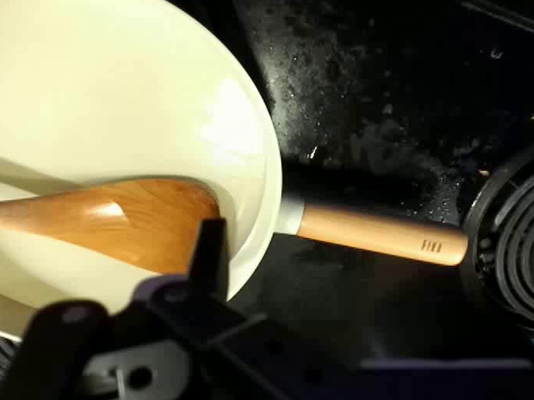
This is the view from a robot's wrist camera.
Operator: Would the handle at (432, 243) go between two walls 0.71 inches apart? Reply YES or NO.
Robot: NO.
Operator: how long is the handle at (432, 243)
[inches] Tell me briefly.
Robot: About 5.4 inches.
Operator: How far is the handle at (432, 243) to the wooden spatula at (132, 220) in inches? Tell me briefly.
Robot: Approximately 9.3 inches.
